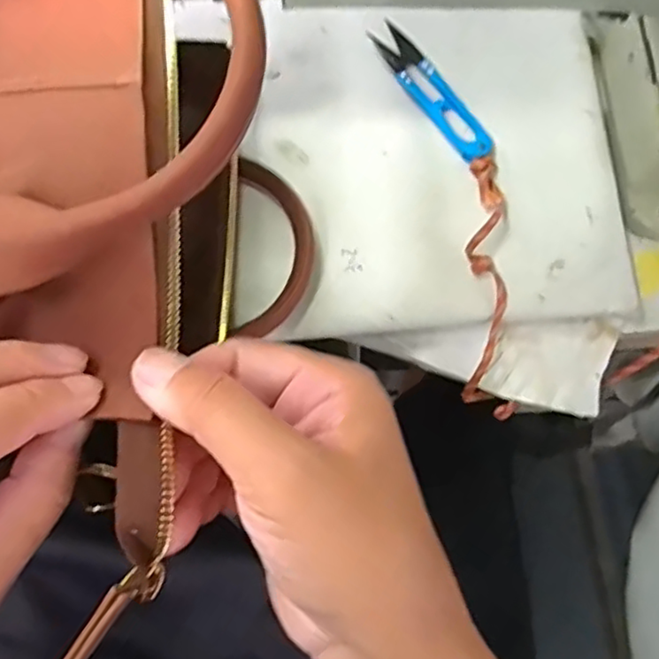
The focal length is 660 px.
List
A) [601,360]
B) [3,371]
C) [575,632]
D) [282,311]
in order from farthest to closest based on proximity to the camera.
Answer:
[575,632] > [601,360] > [282,311] > [3,371]

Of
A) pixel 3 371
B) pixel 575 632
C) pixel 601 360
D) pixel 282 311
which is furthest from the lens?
pixel 575 632

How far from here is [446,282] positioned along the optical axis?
0.338 metres

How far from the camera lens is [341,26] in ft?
1.244

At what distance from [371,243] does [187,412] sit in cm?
17.1

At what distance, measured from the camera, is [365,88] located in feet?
1.214

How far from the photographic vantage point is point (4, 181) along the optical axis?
21.5cm

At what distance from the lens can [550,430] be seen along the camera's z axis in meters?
1.055

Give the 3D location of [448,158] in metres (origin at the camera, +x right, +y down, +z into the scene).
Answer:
(0.064, -0.092, 0.353)

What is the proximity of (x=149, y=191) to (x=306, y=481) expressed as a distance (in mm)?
97

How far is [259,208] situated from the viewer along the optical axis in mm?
352

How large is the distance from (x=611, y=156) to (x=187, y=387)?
281 mm

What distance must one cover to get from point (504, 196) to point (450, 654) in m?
0.234

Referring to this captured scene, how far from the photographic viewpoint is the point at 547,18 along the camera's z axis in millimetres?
371

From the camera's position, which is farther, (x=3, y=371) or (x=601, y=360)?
(x=601, y=360)

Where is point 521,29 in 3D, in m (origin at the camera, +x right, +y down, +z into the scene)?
(0.110, -0.172, 0.373)

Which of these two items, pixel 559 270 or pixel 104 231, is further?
pixel 559 270

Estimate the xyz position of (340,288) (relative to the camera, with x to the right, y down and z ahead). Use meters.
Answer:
(0.006, -0.021, 0.338)

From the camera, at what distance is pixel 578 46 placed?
36.6 centimetres

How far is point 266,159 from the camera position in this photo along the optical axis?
0.356 m

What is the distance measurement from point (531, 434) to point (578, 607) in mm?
310

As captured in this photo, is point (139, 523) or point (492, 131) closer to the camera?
point (139, 523)

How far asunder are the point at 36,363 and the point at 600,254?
0.274 meters
